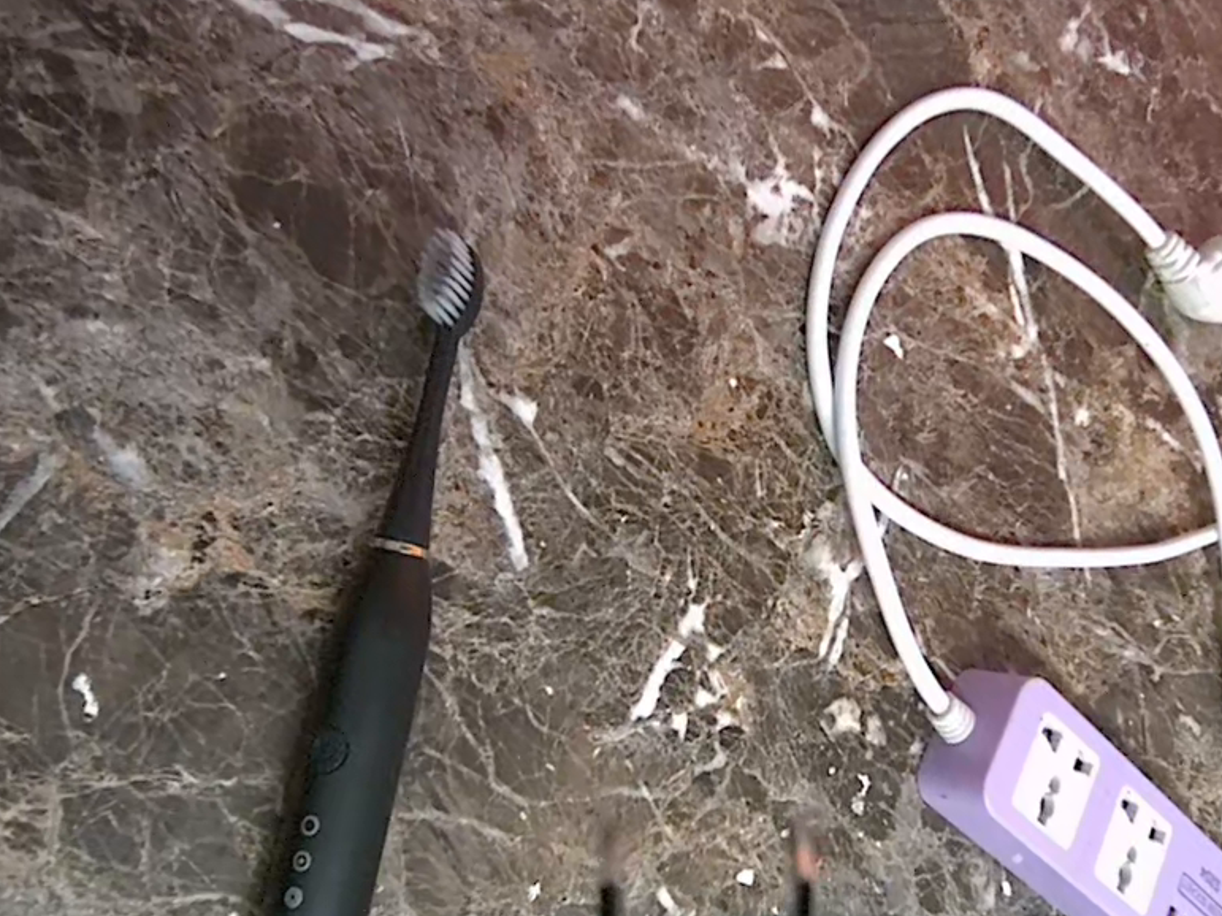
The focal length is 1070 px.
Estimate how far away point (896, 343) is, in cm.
37.5
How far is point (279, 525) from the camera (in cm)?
26.4
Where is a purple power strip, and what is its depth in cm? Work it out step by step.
Position in the image: (1035, 783)
Edge pixels: (1043, 896), (1141, 774)
Span in pixels = √((1141 - 1043)² + (896 - 774)²) = 156 px
Actual span ≈ 5.6 cm
Depth = focal length × actual span / span in pixels = 1070 × 5.6 / 156 = 38.4 cm
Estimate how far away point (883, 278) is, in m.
0.362
